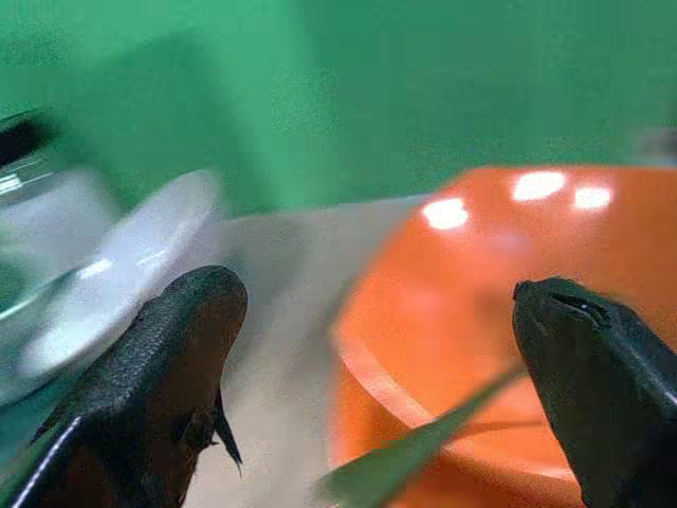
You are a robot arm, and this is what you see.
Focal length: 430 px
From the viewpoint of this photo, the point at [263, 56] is 31.2cm away.
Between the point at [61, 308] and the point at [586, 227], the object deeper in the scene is the point at [61, 308].
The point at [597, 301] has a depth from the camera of 7.6cm.
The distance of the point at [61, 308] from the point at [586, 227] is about 32.1cm.
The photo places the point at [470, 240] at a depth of 23.8cm.
